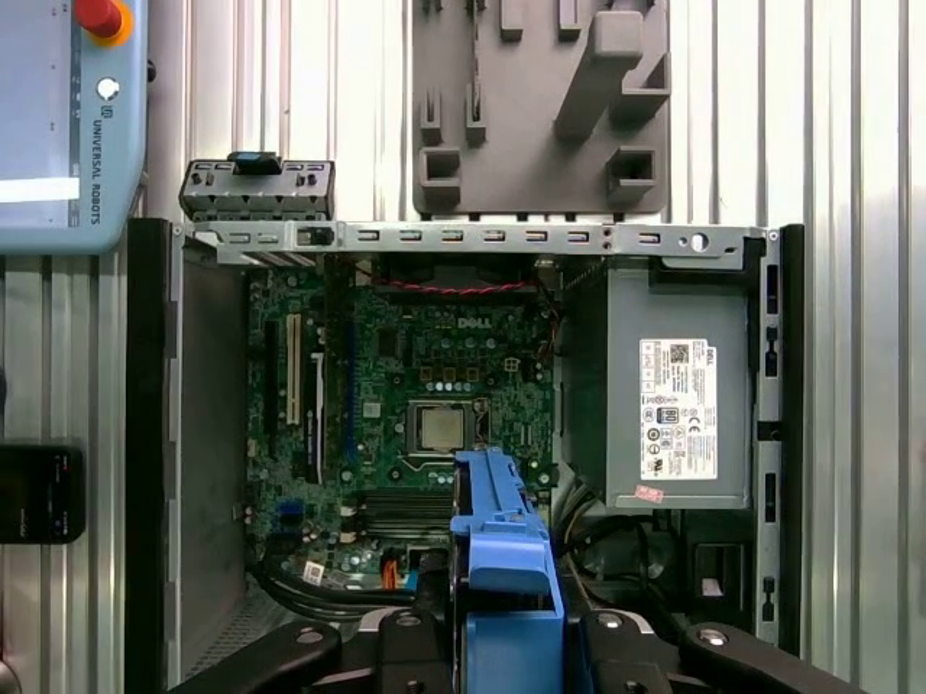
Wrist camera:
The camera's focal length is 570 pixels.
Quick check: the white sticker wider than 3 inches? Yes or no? no
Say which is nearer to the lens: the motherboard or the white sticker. the white sticker
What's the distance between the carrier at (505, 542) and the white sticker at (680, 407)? 8.4 inches
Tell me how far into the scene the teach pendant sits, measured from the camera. 17.3 inches
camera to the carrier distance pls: 5.1 inches
